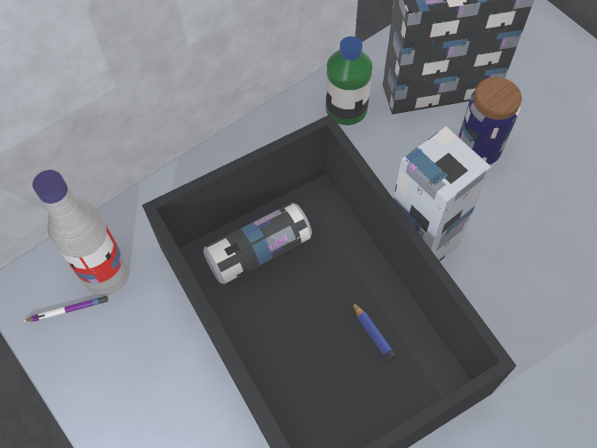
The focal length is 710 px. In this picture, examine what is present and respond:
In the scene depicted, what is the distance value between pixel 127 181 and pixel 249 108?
0.34 meters

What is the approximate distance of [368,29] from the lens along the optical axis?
236.0 cm

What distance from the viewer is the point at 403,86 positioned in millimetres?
991

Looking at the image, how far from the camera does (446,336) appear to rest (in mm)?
863

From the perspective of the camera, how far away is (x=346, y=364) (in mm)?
870

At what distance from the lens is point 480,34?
3.030ft

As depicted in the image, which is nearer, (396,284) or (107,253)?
(107,253)

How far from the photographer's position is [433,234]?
822 mm

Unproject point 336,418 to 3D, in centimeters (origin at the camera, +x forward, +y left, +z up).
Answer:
(84.0, -4.5, -23.0)

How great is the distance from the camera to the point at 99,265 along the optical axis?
851 mm

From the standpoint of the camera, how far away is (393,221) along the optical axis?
0.84 meters

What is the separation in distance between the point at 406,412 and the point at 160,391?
296 mm

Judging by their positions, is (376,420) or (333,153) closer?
(376,420)

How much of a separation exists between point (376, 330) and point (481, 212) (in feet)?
0.76

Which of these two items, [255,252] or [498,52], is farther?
[498,52]

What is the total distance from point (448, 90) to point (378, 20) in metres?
1.45

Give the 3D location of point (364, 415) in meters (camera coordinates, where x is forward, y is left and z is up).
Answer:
(0.841, -0.079, -0.227)

